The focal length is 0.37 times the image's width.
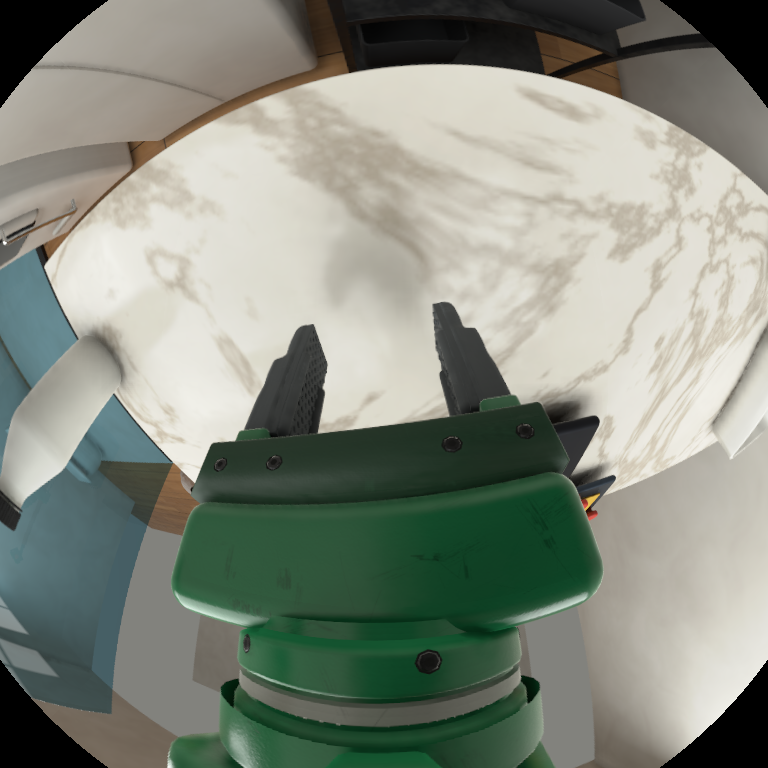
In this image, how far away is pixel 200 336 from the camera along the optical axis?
0.190 m

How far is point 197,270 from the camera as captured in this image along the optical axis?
156mm

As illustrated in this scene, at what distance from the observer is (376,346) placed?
203 millimetres

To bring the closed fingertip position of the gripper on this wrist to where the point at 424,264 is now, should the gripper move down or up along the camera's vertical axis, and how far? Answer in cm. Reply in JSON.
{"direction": "up", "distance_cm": 4.7}

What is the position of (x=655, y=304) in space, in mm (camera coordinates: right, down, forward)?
(250, -73, 170)

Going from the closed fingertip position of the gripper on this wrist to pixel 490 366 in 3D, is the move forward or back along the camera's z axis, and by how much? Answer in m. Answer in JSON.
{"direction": "back", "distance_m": 0.058}

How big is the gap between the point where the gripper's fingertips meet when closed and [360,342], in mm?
51

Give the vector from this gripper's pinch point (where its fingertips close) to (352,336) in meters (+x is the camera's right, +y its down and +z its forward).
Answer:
(-0.018, -0.007, 0.046)

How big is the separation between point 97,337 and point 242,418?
185 mm

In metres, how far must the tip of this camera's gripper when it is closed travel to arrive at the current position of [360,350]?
0.055

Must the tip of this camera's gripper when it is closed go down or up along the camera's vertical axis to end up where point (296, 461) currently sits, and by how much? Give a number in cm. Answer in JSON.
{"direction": "down", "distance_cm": 4.5}

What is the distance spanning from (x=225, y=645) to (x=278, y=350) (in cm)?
581.3

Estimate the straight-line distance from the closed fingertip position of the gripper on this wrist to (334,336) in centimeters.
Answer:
5.5

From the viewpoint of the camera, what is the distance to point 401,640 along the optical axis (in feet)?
0.100

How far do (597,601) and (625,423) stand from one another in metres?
1.903

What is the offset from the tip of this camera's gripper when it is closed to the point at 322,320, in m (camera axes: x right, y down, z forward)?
(-0.038, -0.017, 0.037)

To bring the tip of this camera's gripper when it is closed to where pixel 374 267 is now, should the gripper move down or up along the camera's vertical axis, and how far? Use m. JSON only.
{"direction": "up", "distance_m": 0.045}

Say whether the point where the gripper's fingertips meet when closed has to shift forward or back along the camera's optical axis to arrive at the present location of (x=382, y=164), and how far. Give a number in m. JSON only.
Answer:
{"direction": "back", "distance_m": 0.027}

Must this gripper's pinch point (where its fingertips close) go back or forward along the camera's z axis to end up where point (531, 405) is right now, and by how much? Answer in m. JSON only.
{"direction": "back", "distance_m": 0.086}

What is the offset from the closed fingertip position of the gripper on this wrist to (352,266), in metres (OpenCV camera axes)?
(-0.015, -0.046, 0.013)
